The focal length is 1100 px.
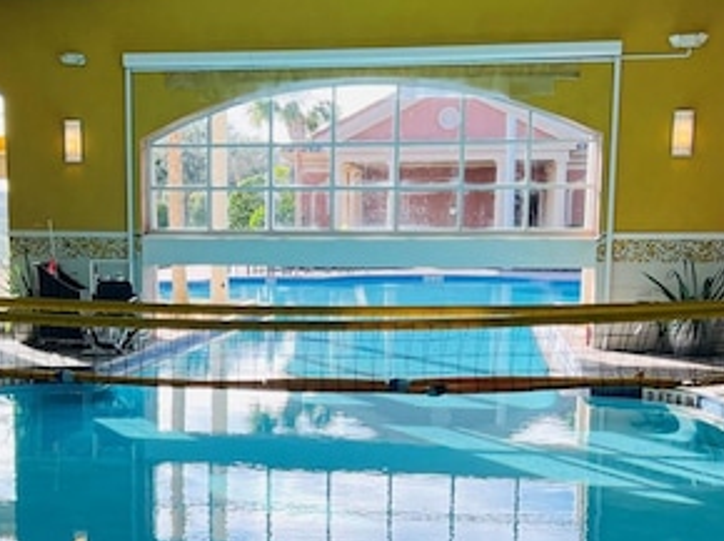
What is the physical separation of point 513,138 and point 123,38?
15.3 feet

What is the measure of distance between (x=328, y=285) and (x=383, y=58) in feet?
34.9

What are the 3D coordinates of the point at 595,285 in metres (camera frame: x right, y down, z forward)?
(2.59, 0.19, 12.70)

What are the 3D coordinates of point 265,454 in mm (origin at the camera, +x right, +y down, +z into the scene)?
(-694, 1334, 7850)

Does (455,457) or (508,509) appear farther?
(455,457)

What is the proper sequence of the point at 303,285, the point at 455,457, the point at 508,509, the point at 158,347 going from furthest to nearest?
the point at 303,285, the point at 158,347, the point at 455,457, the point at 508,509

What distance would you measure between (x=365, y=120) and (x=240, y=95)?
72.5 inches

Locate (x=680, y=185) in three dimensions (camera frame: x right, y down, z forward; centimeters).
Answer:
(343, -89, 1254)

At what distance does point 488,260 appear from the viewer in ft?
42.2

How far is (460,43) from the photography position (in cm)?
1264

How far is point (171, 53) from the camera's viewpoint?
1286cm

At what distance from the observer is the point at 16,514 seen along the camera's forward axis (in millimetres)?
6067

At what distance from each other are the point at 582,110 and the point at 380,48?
2327 mm

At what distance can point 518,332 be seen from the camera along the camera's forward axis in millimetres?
14492

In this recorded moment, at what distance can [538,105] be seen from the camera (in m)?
12.7

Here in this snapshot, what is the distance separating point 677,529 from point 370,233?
736 centimetres

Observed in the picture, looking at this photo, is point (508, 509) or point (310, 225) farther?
point (310, 225)

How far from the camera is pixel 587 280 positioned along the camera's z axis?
1303cm

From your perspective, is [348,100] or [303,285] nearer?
[348,100]

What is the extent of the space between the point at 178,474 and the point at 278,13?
7065 millimetres

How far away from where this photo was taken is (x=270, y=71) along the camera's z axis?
1285 cm

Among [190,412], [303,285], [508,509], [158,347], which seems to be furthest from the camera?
[303,285]

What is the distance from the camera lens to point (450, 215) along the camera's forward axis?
43.0ft
